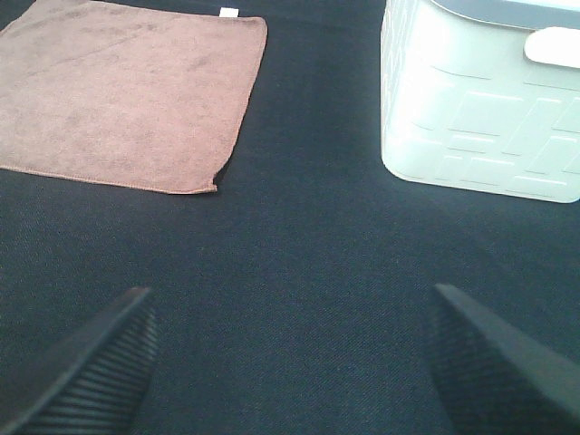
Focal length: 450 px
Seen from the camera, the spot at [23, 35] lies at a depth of 602 millimeters.
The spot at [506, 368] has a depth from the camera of 84 millimeters.
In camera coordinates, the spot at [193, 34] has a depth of 632 millimeters.
